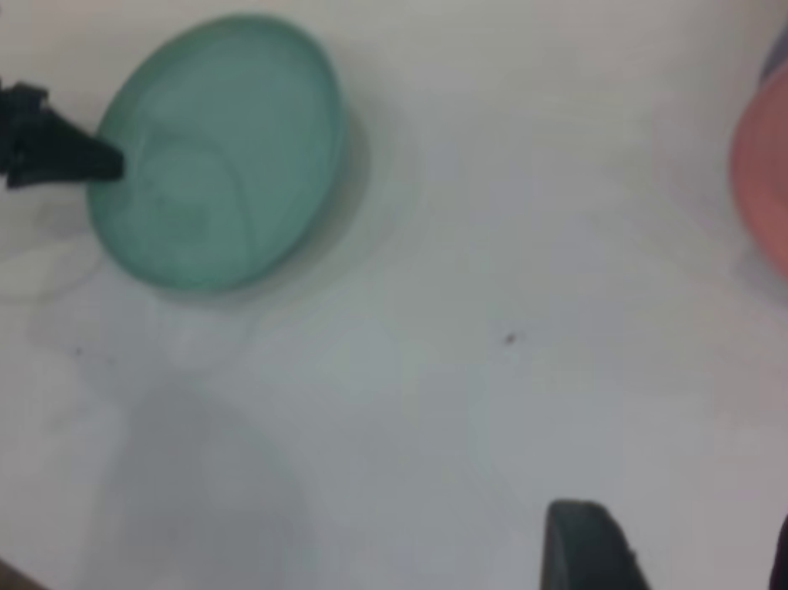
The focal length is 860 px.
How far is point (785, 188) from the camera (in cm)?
40.7
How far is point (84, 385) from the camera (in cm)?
58.2
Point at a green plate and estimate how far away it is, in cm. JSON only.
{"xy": [225, 124], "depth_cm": 64.4}
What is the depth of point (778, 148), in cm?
38.8
